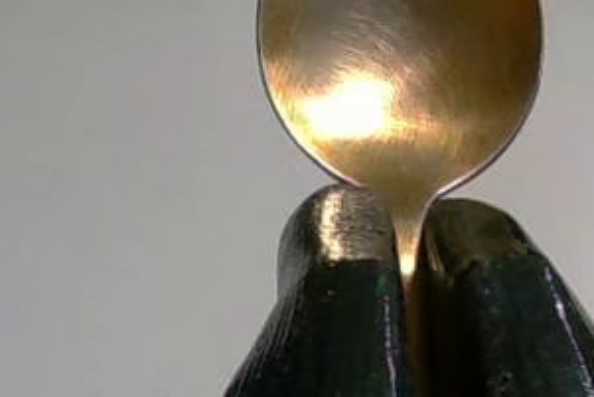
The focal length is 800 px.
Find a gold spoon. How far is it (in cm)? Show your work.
Position in the image: (397, 32)
Endpoints: (305, 149), (539, 30)
Span in the image = √((539 - 305)² + (149 - 30)²) = 263 px
Real span ≈ 4.0 cm
Depth = focal length · real span / span in the image = 800 · 4.0 / 263 = 12.2 cm
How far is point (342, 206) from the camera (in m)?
0.098
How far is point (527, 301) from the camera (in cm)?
7.1
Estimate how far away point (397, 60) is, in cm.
11.9
